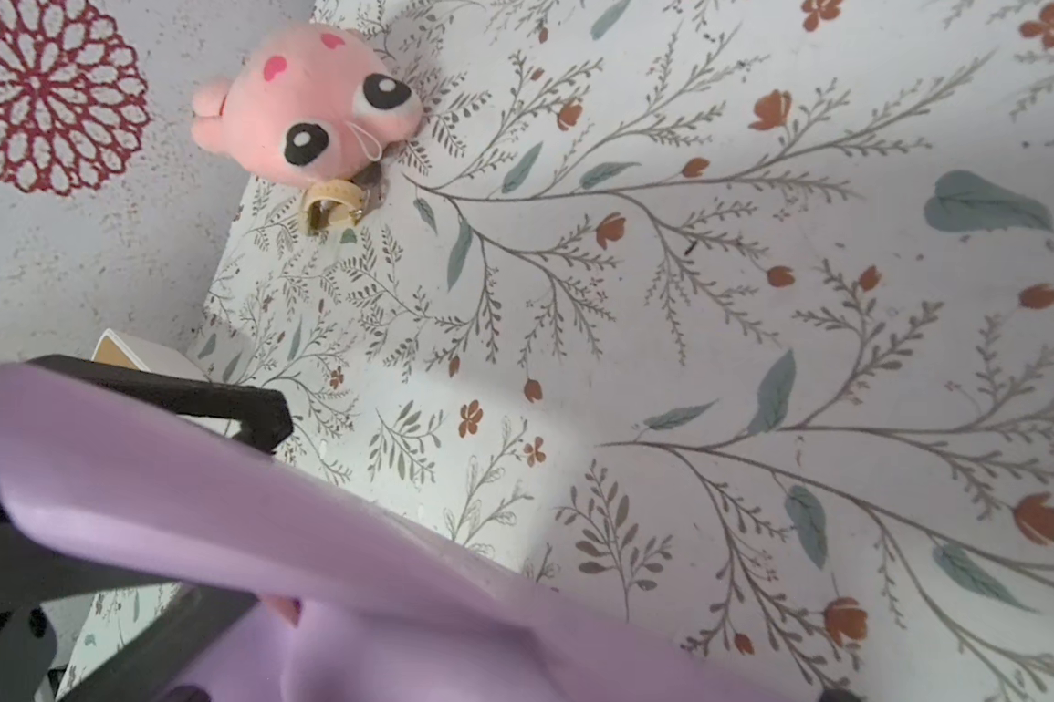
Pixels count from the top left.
1. I'm wondering whether the pink plush toy is less wide than 9 in. Answer yes or no.
Yes.
